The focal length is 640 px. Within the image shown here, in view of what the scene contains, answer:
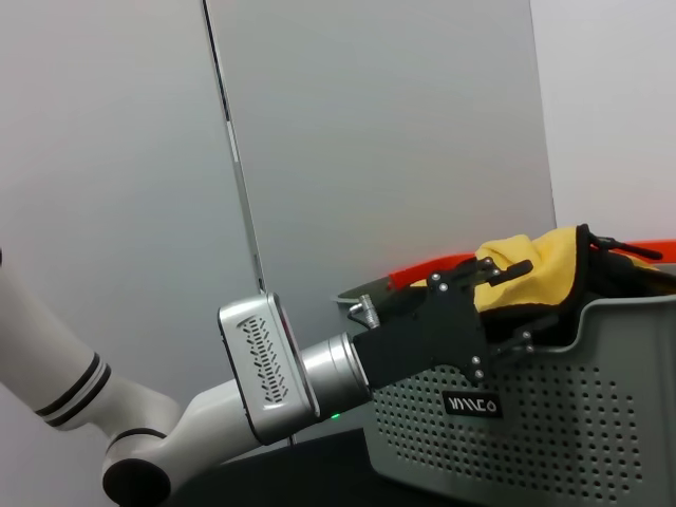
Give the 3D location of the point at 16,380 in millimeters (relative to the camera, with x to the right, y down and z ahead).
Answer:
(-205, 78, 402)

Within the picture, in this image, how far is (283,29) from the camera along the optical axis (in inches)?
28.93

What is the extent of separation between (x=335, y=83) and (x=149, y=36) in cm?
21.2

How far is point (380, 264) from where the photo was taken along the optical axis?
782mm

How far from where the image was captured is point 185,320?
0.748m

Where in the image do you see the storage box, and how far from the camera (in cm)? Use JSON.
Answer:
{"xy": [549, 424], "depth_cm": 48.8}

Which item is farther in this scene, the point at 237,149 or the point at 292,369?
the point at 237,149

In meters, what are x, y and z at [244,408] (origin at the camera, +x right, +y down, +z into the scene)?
(-0.064, 0.098, 0.412)

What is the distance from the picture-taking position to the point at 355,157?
2.503 feet

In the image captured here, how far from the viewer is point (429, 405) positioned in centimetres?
56.3

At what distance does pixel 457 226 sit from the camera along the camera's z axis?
0.792m

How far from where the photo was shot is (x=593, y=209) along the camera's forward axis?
76.7cm

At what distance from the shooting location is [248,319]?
0.420m

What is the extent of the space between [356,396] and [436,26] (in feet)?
1.669

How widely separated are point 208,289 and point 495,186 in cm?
37.1

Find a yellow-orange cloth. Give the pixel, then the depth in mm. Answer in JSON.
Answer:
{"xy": [539, 265], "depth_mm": 517}

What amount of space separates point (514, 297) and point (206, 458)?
252mm

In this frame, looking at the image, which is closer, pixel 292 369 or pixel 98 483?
pixel 292 369

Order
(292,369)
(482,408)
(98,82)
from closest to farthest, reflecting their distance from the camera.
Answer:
1. (292,369)
2. (482,408)
3. (98,82)

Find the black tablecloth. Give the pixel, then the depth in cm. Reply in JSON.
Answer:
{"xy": [318, 476], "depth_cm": 66.6}
